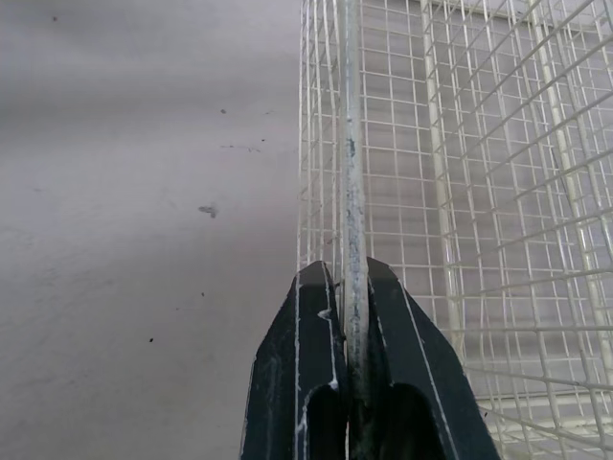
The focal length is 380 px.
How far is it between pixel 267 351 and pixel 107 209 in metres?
0.126

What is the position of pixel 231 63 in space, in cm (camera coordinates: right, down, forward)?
(-3.7, -8.2, 18.4)

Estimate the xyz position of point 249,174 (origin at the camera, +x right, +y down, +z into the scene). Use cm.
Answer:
(-2.6, -2.6, 17.3)

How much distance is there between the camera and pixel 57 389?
138 mm

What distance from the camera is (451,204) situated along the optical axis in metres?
0.192

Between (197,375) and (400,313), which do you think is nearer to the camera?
(400,313)

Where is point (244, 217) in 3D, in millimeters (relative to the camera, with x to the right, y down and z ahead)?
(-27, -6, 167)

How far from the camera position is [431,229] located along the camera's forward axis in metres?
0.187

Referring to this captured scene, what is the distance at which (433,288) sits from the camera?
0.178m

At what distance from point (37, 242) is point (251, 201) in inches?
3.43

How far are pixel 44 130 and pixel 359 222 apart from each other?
0.512 ft

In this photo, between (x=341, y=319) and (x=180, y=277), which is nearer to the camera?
(x=341, y=319)

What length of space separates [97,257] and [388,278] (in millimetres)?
128

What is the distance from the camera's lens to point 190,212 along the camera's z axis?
0.163m

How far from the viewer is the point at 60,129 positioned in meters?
0.161

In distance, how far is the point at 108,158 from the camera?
16.2cm

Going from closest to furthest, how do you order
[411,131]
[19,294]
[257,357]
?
[257,357], [19,294], [411,131]

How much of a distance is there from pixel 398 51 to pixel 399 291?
180mm

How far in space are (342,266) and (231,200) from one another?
0.108 m

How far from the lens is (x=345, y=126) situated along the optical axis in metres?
0.073

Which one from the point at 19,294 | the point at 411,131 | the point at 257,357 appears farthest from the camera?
the point at 411,131

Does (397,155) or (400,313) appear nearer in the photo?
(400,313)

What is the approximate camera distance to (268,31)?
0.193 m
